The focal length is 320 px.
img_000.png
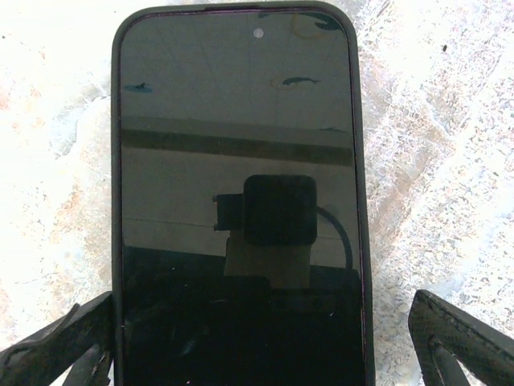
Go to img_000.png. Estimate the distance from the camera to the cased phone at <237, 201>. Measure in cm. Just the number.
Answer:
9.2
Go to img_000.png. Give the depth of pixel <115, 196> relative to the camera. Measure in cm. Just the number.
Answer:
9.3
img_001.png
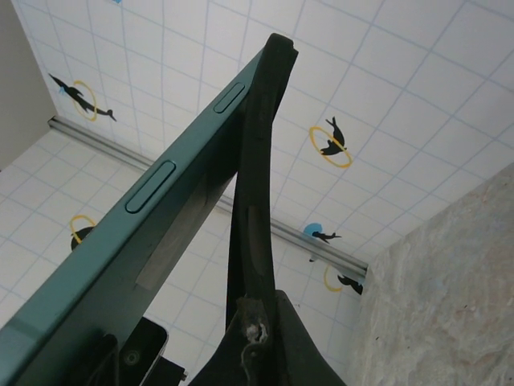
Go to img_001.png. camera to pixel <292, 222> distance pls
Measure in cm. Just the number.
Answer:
83.8
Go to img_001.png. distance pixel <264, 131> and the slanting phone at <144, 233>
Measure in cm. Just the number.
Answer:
4.7
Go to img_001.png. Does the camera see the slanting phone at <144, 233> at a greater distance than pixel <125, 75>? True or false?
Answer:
false
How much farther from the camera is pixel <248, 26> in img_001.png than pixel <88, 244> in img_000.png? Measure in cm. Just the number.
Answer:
37.6
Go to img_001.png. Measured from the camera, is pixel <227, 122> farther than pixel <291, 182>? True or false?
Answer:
false
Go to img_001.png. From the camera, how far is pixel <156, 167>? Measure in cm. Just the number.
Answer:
8.5
